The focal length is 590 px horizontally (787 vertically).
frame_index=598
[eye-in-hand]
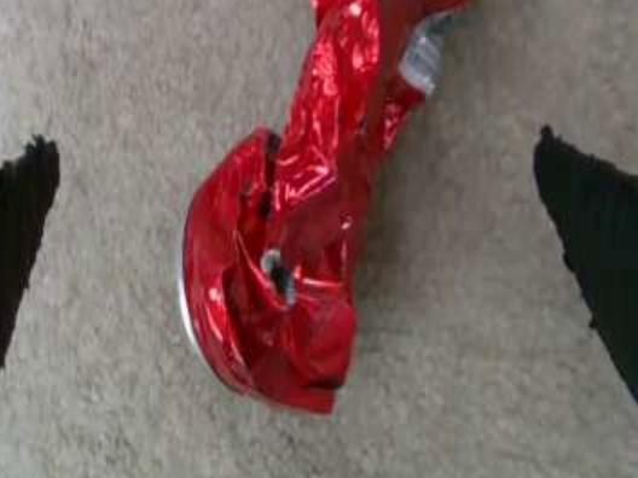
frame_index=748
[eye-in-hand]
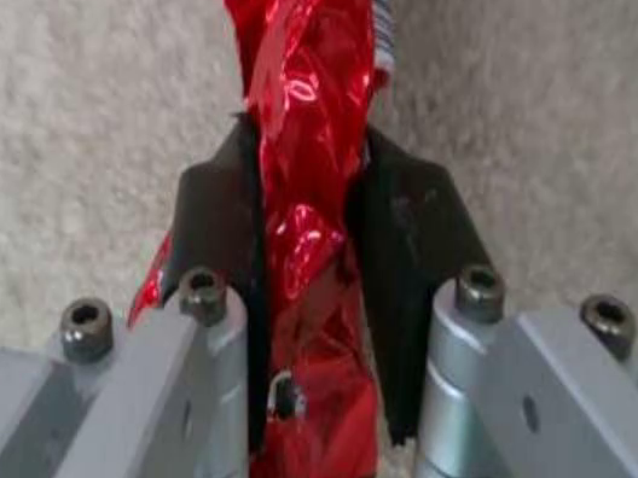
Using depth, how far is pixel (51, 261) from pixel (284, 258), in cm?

11.7

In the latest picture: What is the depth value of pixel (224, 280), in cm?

8.5

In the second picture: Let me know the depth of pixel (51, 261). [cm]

18.8

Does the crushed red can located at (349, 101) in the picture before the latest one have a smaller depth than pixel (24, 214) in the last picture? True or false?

true

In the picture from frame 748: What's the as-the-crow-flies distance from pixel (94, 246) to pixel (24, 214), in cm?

3.1

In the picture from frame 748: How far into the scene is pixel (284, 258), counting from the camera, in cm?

10.4

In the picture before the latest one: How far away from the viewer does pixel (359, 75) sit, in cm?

13.1

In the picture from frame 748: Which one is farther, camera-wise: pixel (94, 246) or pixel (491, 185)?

pixel (94, 246)

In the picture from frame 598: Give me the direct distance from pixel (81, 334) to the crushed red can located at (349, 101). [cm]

16.6

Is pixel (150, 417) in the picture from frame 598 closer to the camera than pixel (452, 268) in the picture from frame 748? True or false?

false

